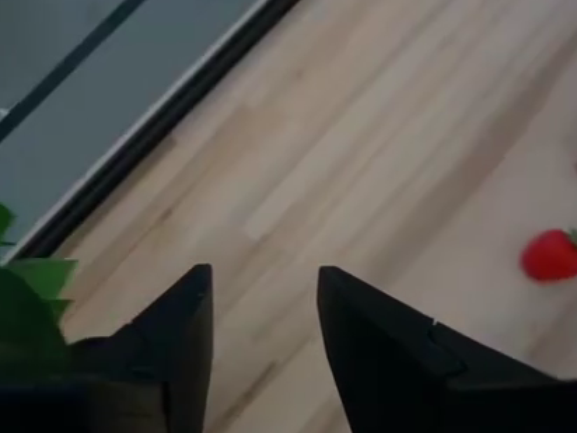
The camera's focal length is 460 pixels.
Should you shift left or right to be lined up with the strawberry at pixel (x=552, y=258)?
right
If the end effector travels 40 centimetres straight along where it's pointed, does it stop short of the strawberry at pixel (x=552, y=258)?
no
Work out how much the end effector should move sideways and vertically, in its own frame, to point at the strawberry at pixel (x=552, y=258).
right: 25.1 centimetres, then down: 10.3 centimetres
